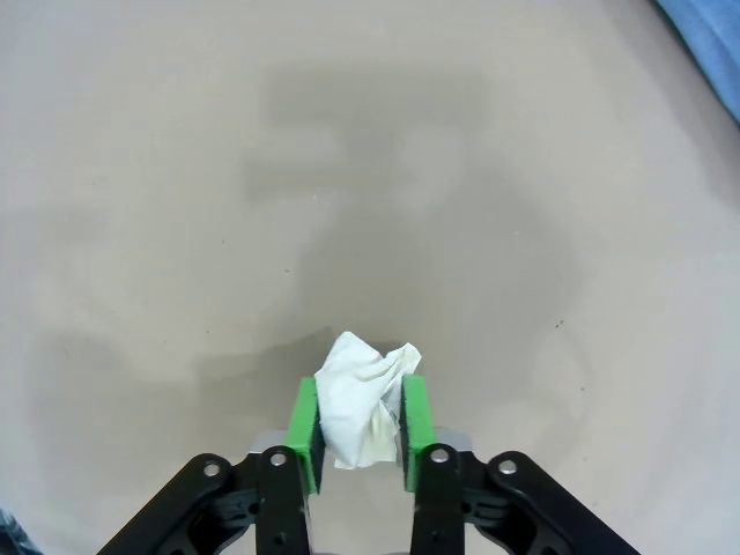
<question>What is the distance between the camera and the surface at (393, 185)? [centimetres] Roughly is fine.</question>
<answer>14</answer>
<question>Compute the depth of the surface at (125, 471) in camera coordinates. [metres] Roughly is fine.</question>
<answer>0.17</answer>
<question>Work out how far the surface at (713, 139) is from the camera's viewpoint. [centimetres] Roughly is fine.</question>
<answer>14</answer>
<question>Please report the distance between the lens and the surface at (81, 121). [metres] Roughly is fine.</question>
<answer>0.13</answer>
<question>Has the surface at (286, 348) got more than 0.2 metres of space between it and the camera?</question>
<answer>No.</answer>
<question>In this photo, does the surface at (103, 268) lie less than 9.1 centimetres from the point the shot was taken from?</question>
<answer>No.</answer>
